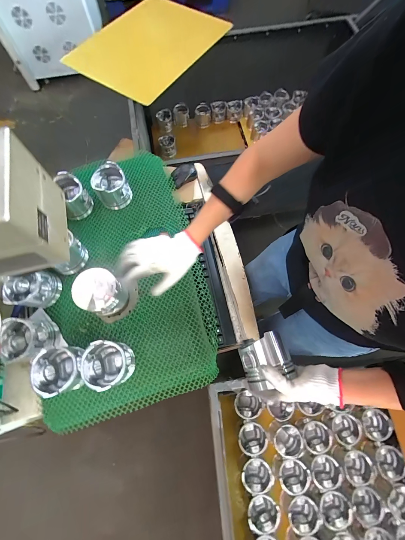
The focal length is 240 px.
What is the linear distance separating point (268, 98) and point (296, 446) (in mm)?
1620

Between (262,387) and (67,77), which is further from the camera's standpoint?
(67,77)

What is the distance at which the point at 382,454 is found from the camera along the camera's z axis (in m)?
0.732

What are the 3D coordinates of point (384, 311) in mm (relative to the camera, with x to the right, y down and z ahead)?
(193, 44, 254)

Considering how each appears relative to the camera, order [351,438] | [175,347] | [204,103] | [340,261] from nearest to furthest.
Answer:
[340,261] < [175,347] < [351,438] < [204,103]

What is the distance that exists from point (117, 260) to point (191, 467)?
126.7 cm

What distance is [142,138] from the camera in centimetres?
102.3

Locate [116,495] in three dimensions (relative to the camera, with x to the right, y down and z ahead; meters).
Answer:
(-0.413, 1.086, 1.154)

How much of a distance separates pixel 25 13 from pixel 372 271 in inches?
100.31

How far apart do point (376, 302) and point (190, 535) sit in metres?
1.404

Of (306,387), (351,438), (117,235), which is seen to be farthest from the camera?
(351,438)

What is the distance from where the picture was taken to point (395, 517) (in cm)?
68.8

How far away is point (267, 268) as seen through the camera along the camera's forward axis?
675mm

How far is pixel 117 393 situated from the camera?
1.720 feet

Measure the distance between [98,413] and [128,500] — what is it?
40.49 inches

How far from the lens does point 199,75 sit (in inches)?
43.87

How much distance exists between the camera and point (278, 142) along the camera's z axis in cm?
37.5

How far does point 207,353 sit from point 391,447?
68.5cm

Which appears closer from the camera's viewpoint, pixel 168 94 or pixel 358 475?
pixel 358 475

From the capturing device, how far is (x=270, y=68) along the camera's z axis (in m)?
1.213

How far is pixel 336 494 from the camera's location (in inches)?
27.60

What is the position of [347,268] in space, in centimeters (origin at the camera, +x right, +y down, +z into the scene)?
(17.1, -0.2, 28.2)
